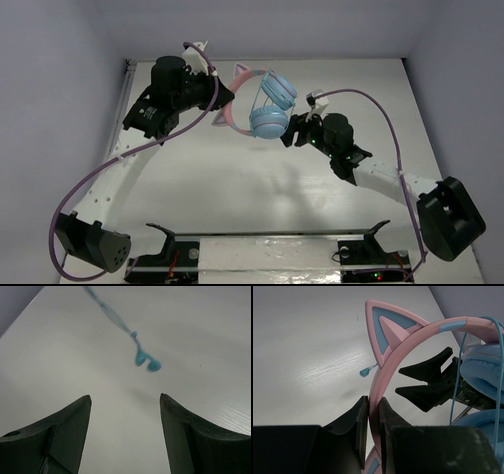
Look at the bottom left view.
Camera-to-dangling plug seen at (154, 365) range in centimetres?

33.4 cm.

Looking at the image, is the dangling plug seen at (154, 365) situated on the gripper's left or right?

Right.

